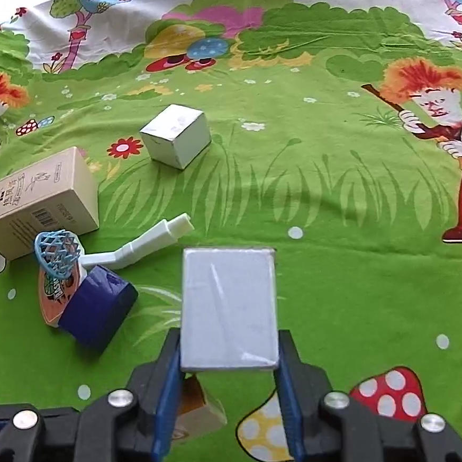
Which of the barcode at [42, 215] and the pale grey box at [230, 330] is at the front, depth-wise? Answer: the pale grey box
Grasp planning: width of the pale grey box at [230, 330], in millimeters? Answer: 32 millimeters
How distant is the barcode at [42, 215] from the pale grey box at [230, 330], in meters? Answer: 0.186 meters
